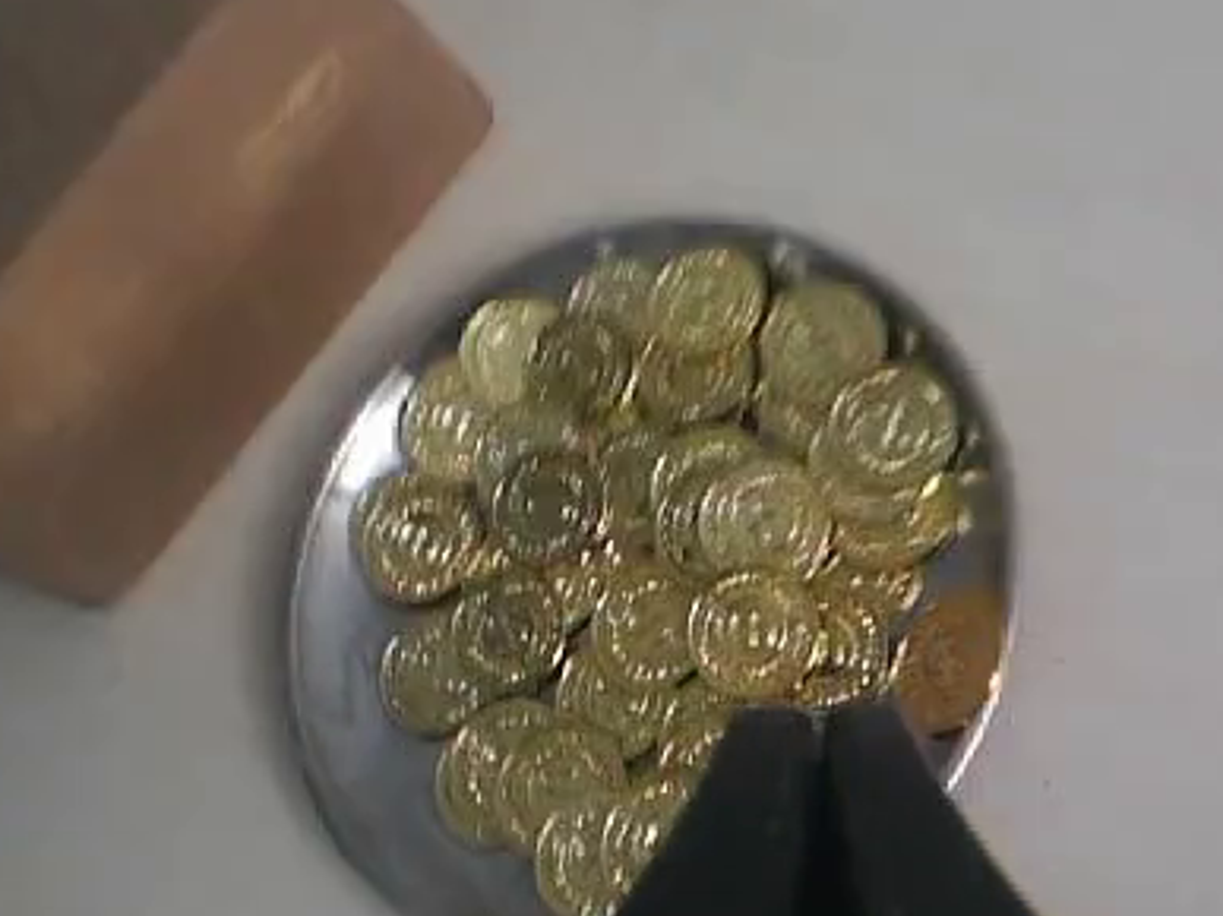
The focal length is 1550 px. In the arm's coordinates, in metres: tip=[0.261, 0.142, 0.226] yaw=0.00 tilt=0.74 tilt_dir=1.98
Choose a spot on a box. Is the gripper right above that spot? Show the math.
Box: pixel (83, 168)
Where the gripper would land: (1174, 874)
Error right in the picture ≈ -0.238 m
Error up in the picture ≈ 0.160 m
Picture right, in the arm's axes = (cos(yaw), sin(yaw)) = (cos(0.00), sin(0.00)) = (1.000, 0.000)
Picture up, in the arm's axes = (-sin(yaw), cos(yaw)) = (0.000, 1.000)
Move = error right × picture right + error up × picture up = -0.238 × (1.000, 0.000) + 0.160 × (0.000, 1.000) = (-0.238, 0.160) m
Target = tip + move = (0.261, 0.142) + (-0.238, 0.160) = (0.023, 0.302) m
Length of the move = √((-0.238)² + 0.160²) = 0.287 m
Lined up (within 0.02 m)? 0.287 ≥ 0.02, so no
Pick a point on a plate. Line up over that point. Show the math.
Plate: pixel (339, 740)
Where the gripper would land: (1174, 874)
Error right in the picture ≈ -0.212 m
Error up in the picture ≈ 0.032 m
Picture right, in the arm's axes = (cos(yaw), sin(yaw)) = (cos(0.00), sin(0.00)) = (1.000, 0.000)
Picture up, in the arm's axes = (-sin(yaw), cos(yaw)) = (0.000, 1.000)
Move = error right × picture right + error up × picture up = -0.212 × (1.000, 0.000) + 0.032 × (0.000, 1.000) = (-0.212, 0.032) m
Target = tip + move = (0.261, 0.142) + (-0.212, 0.032) = (0.049, 0.174) m
Length of the move = √((-0.212)² + 0.032²) = 0.214 m
Lined up before the move (within 0.02 m)? 0.214 ≥ 0.02, so no
